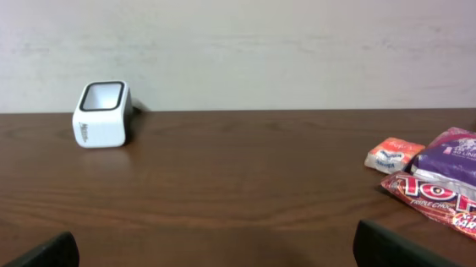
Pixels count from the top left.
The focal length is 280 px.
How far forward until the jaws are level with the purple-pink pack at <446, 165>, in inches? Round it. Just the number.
9
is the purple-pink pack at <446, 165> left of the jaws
no
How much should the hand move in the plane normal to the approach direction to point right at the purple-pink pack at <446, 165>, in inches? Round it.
right: 11, down: 3
